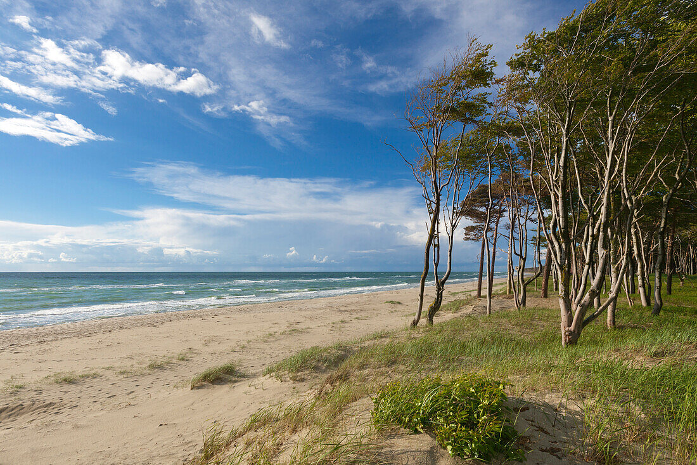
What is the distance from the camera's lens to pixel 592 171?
11.6 meters

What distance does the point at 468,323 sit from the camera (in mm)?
11031

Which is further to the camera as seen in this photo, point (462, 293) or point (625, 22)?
point (462, 293)

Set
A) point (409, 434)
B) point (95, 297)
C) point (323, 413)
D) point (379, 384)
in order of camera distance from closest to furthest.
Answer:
point (409, 434) < point (323, 413) < point (379, 384) < point (95, 297)

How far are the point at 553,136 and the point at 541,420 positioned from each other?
918 cm

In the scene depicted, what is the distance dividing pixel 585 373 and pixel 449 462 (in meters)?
2.71

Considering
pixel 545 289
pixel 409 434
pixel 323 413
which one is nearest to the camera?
pixel 409 434

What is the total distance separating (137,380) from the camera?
25.5 feet

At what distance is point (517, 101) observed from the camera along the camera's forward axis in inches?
358

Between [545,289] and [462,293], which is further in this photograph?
[462,293]

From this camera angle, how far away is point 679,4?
282 inches

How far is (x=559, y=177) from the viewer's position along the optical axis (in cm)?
759

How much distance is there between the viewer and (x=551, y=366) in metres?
4.85

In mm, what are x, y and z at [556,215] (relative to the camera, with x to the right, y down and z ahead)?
(5389, -443, 8141)

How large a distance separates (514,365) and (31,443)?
760 centimetres

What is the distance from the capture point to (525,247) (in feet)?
46.2

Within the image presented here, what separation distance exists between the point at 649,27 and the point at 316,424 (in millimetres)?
10807

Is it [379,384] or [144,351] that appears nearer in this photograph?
[379,384]

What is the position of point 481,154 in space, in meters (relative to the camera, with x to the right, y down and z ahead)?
(5.52, -3.23, 13.02)

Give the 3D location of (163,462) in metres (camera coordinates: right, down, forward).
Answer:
(-2.30, 2.85, 3.90)

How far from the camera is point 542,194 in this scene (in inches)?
595

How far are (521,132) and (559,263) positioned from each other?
5.54 metres

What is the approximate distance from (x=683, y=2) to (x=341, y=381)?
36.8 feet
